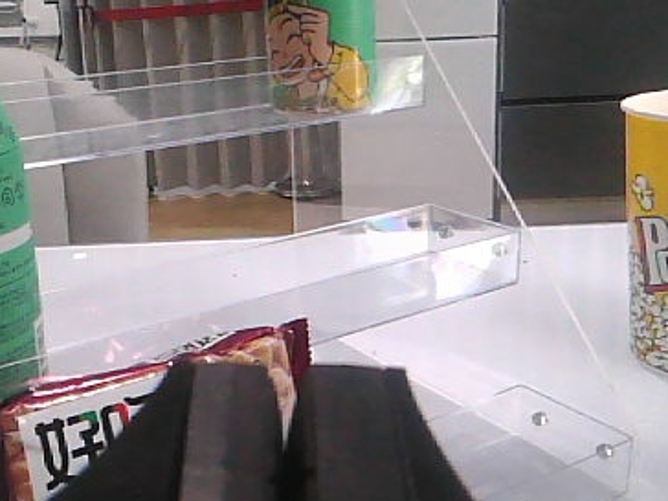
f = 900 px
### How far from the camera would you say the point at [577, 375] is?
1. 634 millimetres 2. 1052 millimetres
1.

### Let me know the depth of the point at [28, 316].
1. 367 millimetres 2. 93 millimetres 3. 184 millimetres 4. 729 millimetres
1.

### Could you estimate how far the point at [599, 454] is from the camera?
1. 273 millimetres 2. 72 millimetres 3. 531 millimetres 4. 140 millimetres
3.

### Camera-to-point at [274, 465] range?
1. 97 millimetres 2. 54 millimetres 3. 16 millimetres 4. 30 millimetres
1.

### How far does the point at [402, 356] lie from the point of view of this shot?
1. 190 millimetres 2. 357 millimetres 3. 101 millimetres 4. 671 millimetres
4.

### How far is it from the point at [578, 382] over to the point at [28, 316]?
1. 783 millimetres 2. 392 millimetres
2.

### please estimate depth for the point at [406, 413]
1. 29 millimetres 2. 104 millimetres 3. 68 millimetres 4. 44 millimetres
2.

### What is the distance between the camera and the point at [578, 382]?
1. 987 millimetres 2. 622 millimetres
2.

